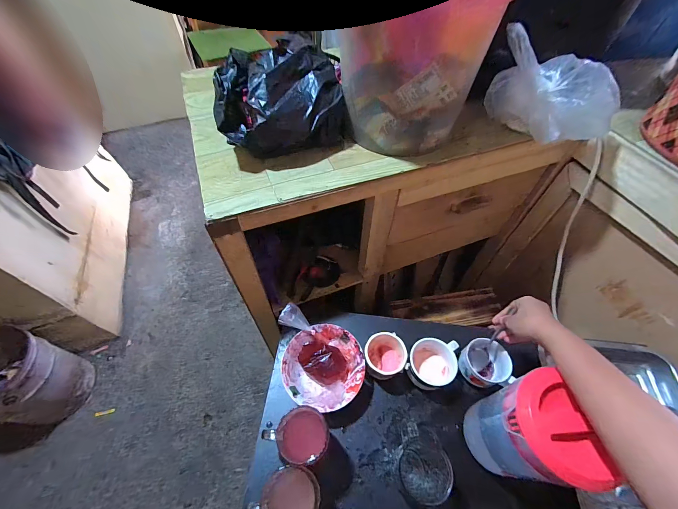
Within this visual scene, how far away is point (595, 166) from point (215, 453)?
1.509 m

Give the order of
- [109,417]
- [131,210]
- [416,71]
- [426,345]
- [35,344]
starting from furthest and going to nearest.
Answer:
[131,210], [109,417], [35,344], [426,345], [416,71]

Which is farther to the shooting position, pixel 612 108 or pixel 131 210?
pixel 131 210

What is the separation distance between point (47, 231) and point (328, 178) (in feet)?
4.538

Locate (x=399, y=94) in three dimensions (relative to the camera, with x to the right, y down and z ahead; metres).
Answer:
(0.092, -0.241, 0.447)

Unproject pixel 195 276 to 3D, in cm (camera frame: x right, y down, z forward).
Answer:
(-79.6, 12.0, 163.5)

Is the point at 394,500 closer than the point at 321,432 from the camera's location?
No

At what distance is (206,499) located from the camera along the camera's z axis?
1.091m

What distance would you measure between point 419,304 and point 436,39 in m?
0.592

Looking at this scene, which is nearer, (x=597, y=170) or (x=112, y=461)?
(x=597, y=170)

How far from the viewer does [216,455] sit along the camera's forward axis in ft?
3.793

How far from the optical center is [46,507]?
110.3cm

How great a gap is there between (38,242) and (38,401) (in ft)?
2.001

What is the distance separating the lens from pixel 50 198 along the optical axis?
3.923 ft

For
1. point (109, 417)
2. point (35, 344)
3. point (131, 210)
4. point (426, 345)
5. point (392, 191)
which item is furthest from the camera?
point (131, 210)

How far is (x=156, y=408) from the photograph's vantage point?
1.269 meters

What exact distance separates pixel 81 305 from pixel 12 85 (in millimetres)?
888

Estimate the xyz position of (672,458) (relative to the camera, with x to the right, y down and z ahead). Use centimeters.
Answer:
(28.4, 17.3, 25.1)

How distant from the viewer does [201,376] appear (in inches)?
52.29

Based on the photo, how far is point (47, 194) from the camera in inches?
46.80

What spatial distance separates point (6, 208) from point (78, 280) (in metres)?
0.383

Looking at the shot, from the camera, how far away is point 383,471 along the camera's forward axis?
51.2 centimetres

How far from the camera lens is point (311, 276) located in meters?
0.757
